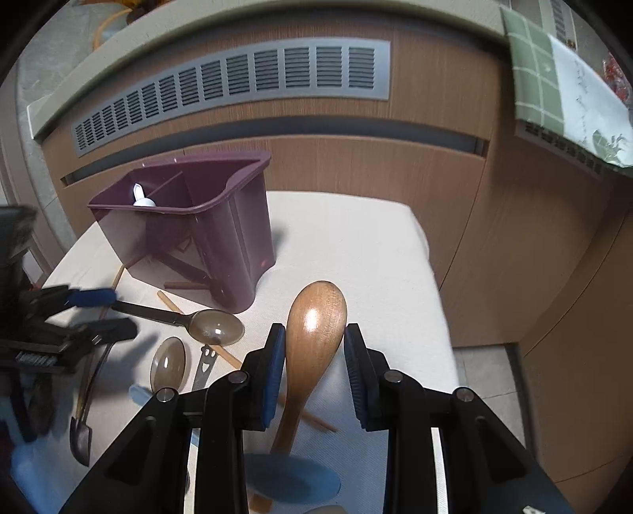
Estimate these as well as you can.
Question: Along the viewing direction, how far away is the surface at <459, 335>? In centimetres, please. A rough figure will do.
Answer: 55 cm.

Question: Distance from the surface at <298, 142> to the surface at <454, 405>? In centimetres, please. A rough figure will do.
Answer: 32 cm.

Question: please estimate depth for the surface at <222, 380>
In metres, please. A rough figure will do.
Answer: 0.07 m.

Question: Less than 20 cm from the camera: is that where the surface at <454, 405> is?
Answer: Yep.

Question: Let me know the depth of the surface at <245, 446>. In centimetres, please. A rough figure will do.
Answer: 12 cm.

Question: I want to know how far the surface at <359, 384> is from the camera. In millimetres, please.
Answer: 80 mm.

